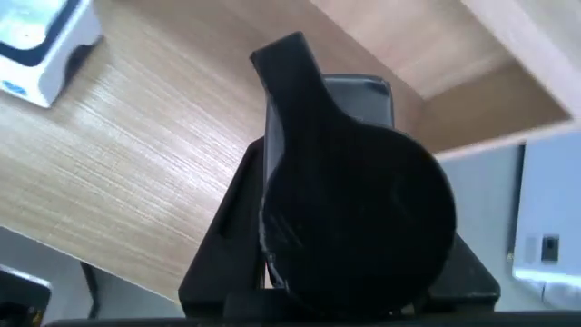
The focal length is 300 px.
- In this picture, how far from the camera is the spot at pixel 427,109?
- 47.1 cm
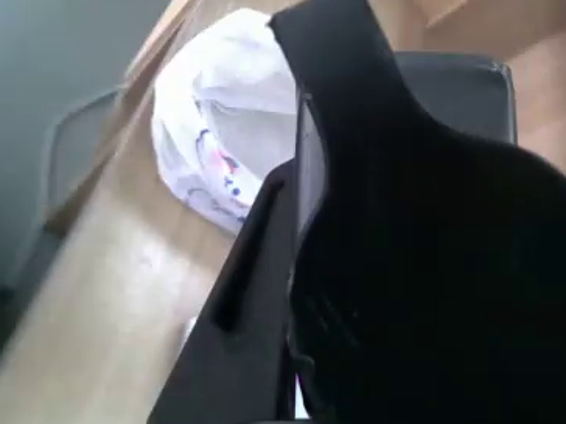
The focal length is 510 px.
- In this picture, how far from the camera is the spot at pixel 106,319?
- 36.7 cm
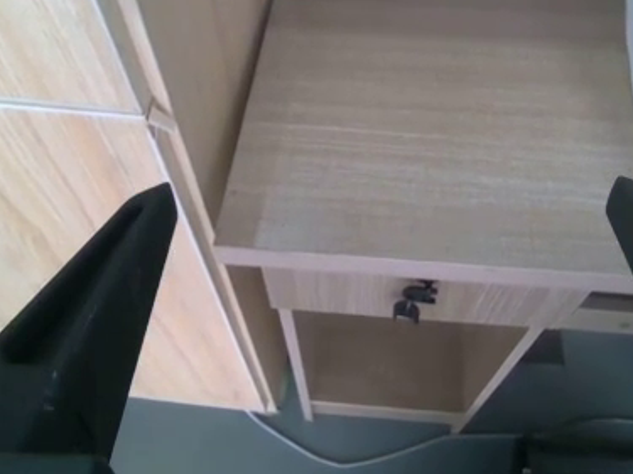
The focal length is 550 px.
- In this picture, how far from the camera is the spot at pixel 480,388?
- 78.5 cm
